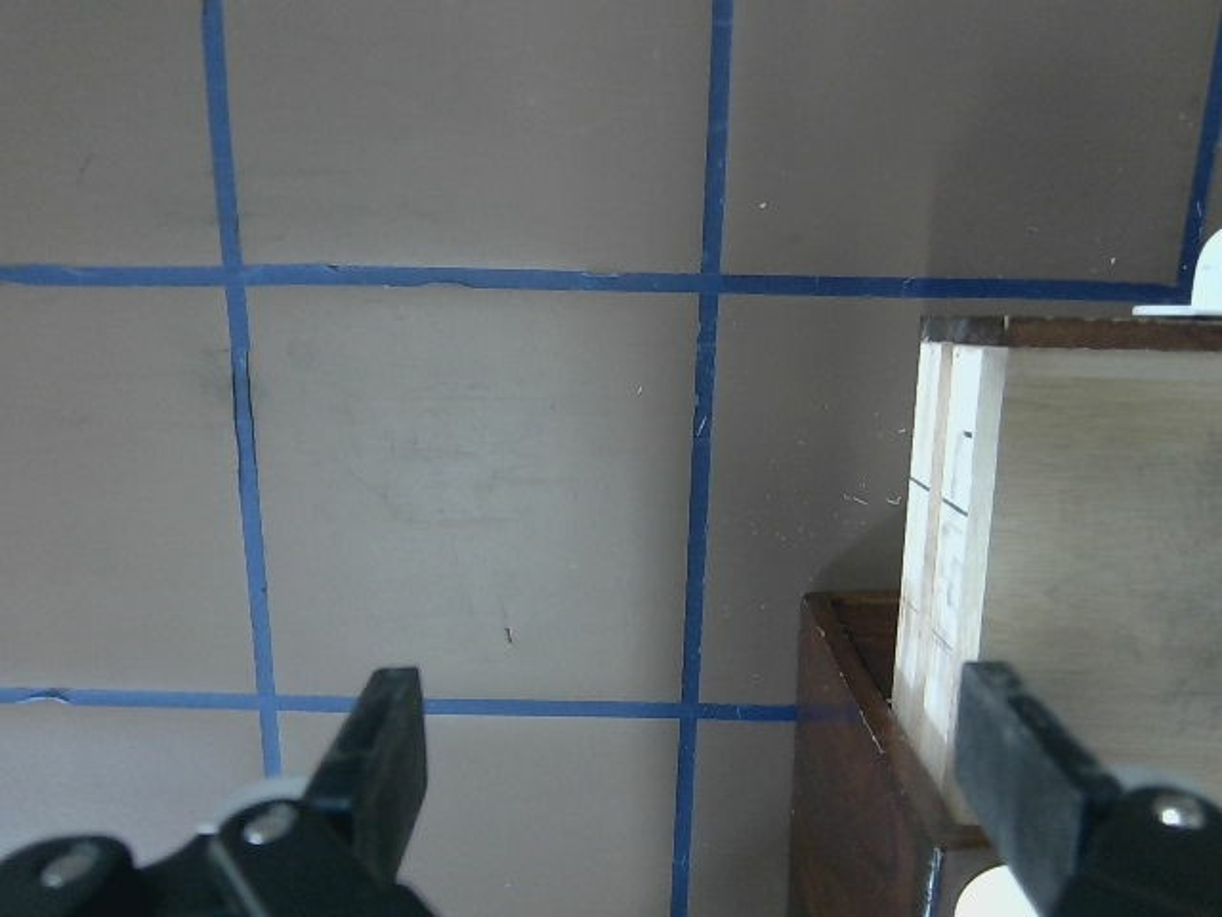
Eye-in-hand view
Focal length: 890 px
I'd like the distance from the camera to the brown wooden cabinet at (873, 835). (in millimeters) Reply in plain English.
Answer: Somewhere near 345 mm.
